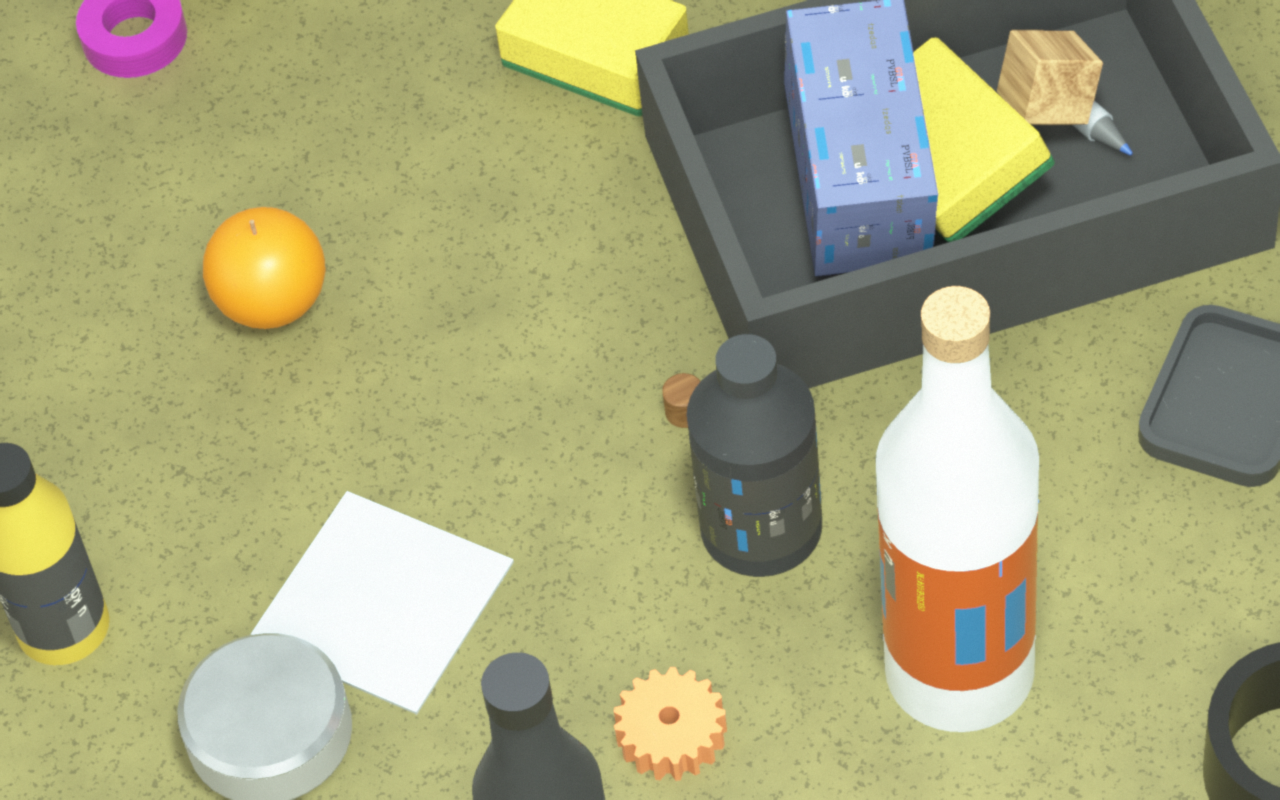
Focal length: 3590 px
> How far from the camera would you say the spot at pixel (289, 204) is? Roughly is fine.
Approx. 2.0 metres.
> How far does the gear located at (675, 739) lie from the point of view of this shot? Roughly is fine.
Approx. 1.8 metres.
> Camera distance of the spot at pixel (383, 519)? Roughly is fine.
Approx. 1.9 metres.
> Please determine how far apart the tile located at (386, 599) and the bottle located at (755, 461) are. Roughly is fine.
Approx. 0.2 metres.
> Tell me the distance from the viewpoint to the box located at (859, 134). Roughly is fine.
Approx. 1.9 metres.
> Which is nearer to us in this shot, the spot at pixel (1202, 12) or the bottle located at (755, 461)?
The bottle located at (755, 461).
